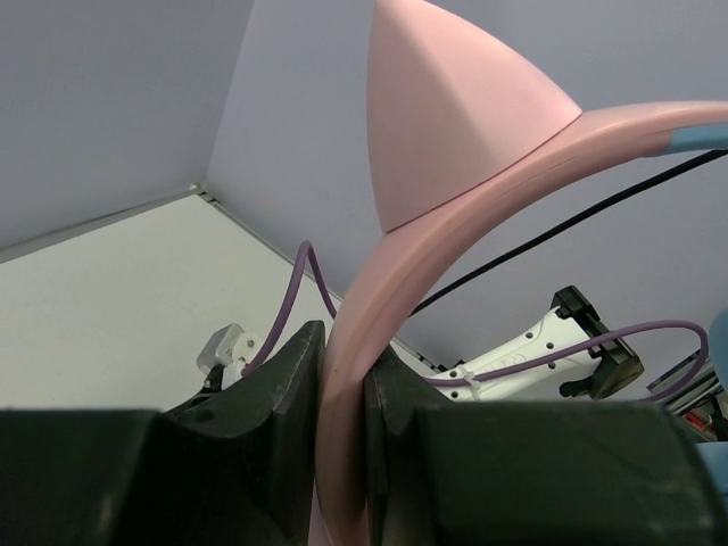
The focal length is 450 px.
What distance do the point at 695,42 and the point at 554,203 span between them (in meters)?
0.28

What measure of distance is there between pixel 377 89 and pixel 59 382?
663 mm

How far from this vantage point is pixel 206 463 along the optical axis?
45 millimetres

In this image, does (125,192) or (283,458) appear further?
(125,192)

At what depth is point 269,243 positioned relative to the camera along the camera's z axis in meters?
1.01

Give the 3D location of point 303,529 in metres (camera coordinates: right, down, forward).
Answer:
(-0.012, 0.054, 0.096)

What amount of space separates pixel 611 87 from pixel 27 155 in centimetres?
88.0

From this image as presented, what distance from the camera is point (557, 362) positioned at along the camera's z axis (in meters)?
0.41

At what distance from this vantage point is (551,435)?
3.3cm

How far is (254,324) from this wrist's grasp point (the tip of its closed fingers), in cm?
69.5

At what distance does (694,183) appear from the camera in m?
0.67

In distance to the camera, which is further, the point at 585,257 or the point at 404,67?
the point at 585,257

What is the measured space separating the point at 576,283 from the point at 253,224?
720 mm

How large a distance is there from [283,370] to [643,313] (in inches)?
33.95

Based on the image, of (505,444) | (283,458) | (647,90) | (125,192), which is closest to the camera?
(505,444)

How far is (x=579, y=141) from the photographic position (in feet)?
0.27

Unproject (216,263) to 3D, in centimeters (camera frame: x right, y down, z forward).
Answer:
(-28.5, -3.3, 88.8)

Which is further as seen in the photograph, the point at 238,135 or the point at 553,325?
the point at 238,135

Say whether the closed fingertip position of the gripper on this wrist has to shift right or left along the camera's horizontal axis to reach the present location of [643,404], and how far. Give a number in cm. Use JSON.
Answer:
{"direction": "right", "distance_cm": 2.8}

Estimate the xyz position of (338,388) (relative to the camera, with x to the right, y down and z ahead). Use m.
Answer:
(-0.005, 0.024, 0.098)

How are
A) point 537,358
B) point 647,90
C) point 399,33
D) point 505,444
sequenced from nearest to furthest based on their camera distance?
point 505,444
point 399,33
point 537,358
point 647,90

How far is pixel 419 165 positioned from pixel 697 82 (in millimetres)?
747

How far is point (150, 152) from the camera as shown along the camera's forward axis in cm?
86.6

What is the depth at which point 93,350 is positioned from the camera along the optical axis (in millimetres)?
648

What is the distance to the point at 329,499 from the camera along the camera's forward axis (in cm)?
10.5

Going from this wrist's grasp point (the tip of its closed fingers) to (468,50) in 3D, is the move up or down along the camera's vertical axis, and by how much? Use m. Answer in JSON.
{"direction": "up", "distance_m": 0.066}

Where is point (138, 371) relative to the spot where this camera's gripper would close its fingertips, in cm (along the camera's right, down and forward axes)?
(-32.2, 11.9, 50.4)
